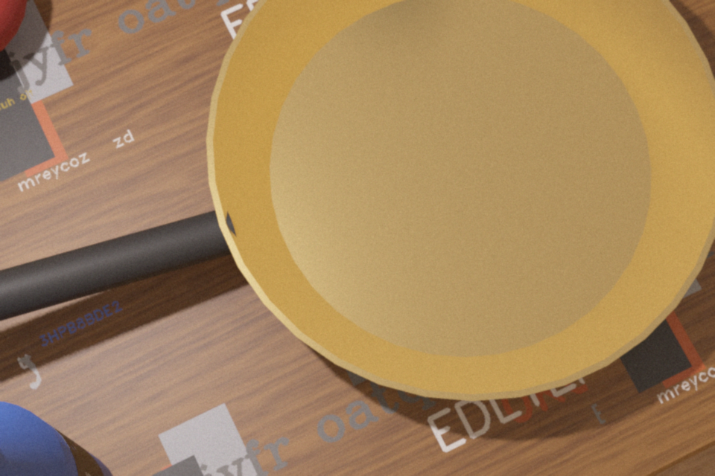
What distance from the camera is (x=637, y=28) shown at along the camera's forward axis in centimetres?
70.1

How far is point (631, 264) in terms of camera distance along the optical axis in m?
0.69

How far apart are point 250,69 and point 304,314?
12.2 centimetres

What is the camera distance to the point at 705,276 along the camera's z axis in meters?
0.70

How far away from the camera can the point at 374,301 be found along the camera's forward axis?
68.8 centimetres

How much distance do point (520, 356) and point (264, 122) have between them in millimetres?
167

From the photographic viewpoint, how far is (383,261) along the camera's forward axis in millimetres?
694

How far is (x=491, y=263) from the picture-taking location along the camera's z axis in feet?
2.28

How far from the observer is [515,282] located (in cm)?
69.2

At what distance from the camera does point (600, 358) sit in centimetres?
64.3

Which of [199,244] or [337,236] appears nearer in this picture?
[199,244]

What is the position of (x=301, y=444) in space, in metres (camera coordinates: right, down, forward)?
(-0.026, 0.096, 0.675)

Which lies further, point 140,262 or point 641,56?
point 641,56

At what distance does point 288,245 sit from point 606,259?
0.15 m

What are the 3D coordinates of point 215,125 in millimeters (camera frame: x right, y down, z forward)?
(-65, -52, 668)

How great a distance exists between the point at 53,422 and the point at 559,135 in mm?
279
